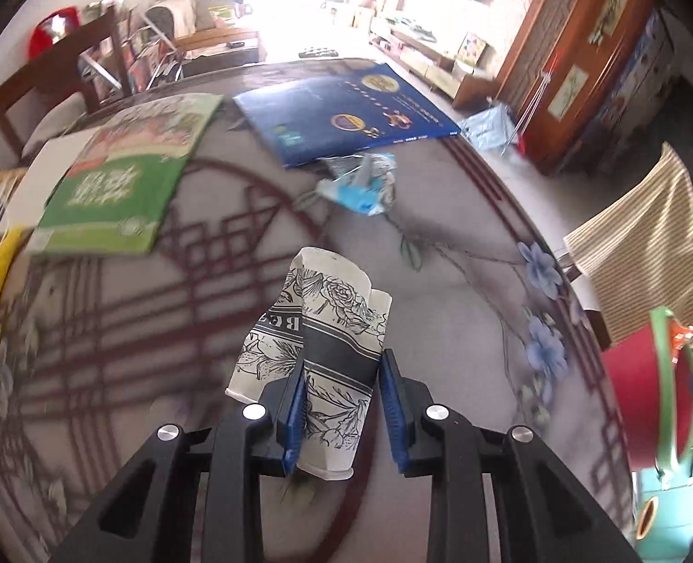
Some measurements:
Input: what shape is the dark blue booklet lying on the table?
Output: it's rectangular and flat.
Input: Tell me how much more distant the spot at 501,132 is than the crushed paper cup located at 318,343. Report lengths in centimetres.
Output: 156.5 centimetres
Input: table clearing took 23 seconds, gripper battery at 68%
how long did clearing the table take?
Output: clearing the table took 23 seconds.
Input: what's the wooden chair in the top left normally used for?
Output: it's normally used for sitting on.
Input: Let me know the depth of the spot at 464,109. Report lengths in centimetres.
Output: 200.6 centimetres
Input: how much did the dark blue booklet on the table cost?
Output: can't tell from the photo
